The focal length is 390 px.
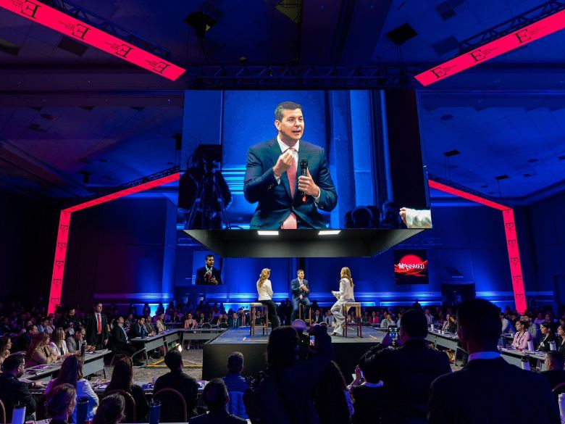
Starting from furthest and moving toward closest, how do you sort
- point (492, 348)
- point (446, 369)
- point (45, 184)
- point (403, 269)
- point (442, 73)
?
point (403, 269), point (45, 184), point (442, 73), point (446, 369), point (492, 348)

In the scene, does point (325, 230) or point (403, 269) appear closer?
point (325, 230)

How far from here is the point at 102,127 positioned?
11.8 metres

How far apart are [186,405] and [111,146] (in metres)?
11.2

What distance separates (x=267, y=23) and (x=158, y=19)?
2.06 m

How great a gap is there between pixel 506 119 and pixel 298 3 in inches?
298

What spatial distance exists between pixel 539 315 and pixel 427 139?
7491mm

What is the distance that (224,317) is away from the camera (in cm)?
1473

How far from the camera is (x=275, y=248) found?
361 inches

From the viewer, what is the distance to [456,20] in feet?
24.4

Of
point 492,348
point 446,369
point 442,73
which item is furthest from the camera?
point 442,73

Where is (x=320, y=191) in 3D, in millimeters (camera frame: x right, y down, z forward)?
(673, -355, 6841)

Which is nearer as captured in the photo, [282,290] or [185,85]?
[185,85]

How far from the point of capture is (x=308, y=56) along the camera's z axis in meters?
8.02

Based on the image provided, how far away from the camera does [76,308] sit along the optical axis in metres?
16.9

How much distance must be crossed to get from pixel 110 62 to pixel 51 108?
316 centimetres

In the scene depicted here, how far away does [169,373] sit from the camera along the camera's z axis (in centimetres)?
420

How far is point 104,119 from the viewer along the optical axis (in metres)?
11.3

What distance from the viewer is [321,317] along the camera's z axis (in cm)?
1515

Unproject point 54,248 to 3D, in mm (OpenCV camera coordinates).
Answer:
(-10660, 1698, 18748)

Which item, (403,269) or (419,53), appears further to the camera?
(403,269)

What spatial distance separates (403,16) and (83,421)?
25.2 feet

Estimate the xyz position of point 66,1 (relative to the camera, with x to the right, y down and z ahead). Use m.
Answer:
(-3.18, -3.09, 5.88)
